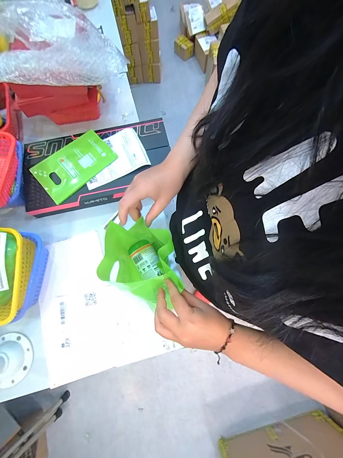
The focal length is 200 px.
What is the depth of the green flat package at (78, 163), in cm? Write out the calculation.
Endpoints: (43, 188), (103, 140)
Physical size ≈ 23.8 cm
Apparent size = sqrt((103 - 43)^2 + (188 - 140)^2) = 77 px
Distance from the camera = focal length * physical size / apparent size = 200 * 23.8 / 77 = 61.8 cm
